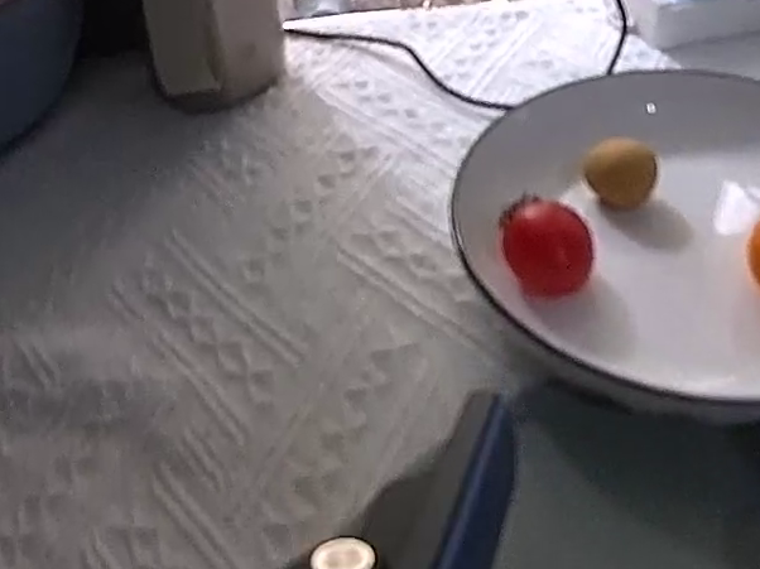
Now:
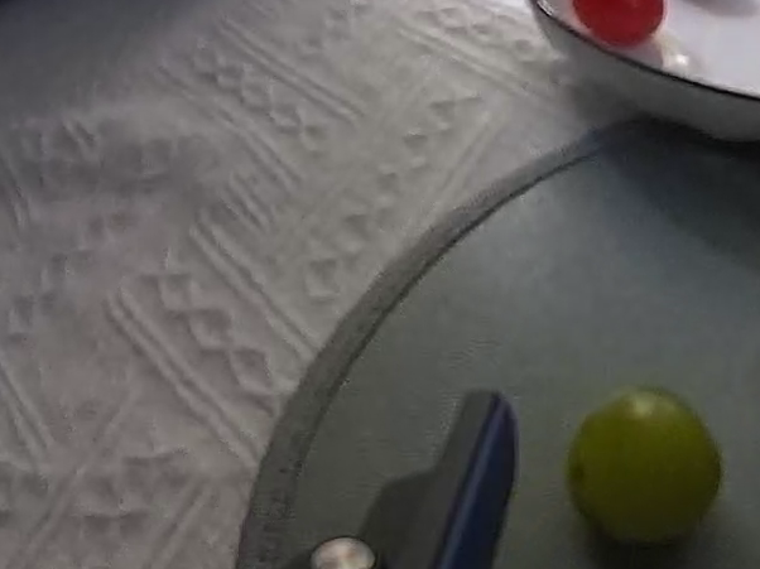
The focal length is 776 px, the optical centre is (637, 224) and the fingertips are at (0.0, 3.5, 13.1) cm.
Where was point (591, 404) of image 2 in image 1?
out of view
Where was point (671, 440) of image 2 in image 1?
out of view
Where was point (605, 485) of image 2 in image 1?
out of view
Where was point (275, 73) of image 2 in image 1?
[221, 304]
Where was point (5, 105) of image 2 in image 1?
out of view
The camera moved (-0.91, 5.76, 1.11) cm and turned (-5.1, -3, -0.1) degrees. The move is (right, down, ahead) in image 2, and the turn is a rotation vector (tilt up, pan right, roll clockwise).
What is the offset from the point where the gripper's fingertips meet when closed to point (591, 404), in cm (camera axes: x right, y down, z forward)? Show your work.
Match in image 1: out of view, so can't triangulate
Estimated depth ~ 16.5 cm
Right of the camera = (x - centre x) * depth / focal length = (591 - 637) * 16.5 / 776 = -1.0 cm
Down from the camera = (y - centre y) * depth / focal length = (404 - 224) * 16.5 / 776 = 3.8 cm
From the fingertips = (right, down, depth) - fingertips = (-1.0, 3.8, 16.5) - (0.0, 3.5, 13.1) = (-1.0, 0.3, 3.4) cm
Is that point where the fingertips would close? no
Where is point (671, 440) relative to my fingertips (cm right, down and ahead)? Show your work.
Match in image 1: out of view, so can't triangulate
Estimated depth ~ 13.3 cm
Right of the camera = (x - centre x) * depth / focal length = (671 - 637) * 13.3 / 776 = 0.6 cm
Down from the camera = (y - centre y) * depth / focal length = (440 - 224) * 13.3 / 776 = 3.7 cm
From the fingertips = (right, down, depth) - fingertips = (0.6, 3.7, 13.3) - (0.0, 3.5, 13.1) = (0.6, 0.2, 0.2) cm
Is that point where the fingertips would close? yes
